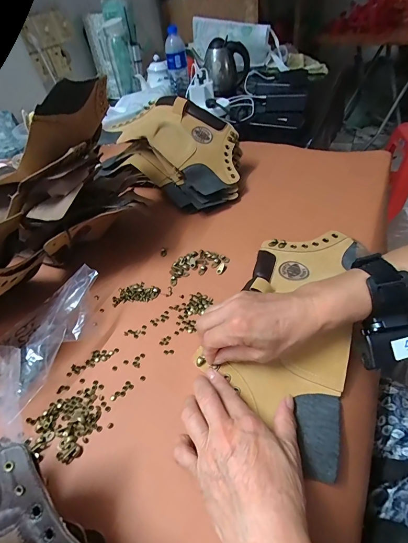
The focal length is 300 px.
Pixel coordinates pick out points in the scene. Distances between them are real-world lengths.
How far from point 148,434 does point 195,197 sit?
0.371 meters

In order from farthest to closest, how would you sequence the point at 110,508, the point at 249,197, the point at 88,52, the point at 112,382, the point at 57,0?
the point at 88,52 → the point at 57,0 → the point at 249,197 → the point at 112,382 → the point at 110,508

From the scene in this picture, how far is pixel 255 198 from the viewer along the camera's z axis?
0.578 metres

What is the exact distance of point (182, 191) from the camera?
0.534 m

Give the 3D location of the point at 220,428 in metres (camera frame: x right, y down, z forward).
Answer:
(0.013, 0.127, 0.239)

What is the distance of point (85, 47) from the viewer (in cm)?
103.7

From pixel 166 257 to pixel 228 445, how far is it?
304 millimetres

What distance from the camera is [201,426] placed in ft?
0.815

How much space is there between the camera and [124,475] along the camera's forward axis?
266 mm

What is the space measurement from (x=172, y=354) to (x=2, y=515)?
0.620 feet

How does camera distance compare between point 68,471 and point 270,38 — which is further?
point 270,38

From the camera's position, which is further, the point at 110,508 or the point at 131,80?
the point at 131,80

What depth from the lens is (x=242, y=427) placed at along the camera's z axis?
0.773 feet

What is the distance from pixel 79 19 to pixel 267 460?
52.40 inches

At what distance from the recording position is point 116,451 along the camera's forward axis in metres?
0.281

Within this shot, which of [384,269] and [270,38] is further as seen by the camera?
[270,38]

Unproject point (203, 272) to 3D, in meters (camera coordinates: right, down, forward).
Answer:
(-0.001, 0.001, 0.435)

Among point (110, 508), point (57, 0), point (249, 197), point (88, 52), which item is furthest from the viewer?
point (88, 52)

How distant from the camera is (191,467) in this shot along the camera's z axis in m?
0.239

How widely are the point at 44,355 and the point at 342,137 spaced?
174.3 centimetres

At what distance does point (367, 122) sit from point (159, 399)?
166.2 cm

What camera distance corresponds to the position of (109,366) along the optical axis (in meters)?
0.344

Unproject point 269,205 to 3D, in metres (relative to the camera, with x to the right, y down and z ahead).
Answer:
(0.137, -0.137, 0.621)
